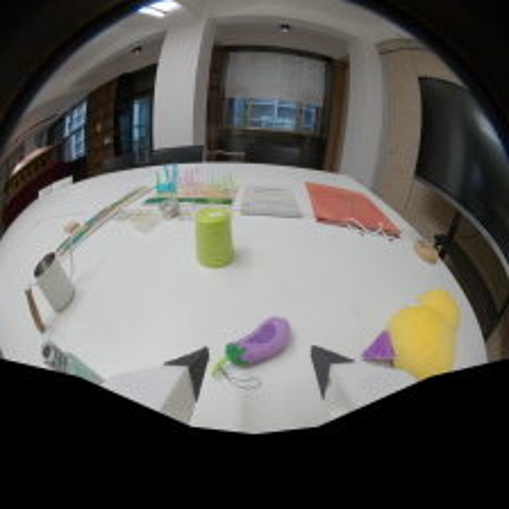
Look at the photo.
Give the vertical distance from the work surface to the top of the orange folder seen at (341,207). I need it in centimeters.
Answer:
1.9 cm
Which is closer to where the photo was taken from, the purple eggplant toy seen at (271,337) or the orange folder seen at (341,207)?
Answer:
the purple eggplant toy
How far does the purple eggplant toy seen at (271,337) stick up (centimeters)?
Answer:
3.3 cm
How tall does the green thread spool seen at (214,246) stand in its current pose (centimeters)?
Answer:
9.0 cm
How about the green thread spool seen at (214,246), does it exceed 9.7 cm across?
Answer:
no
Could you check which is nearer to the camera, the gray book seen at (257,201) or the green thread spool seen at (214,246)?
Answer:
the green thread spool
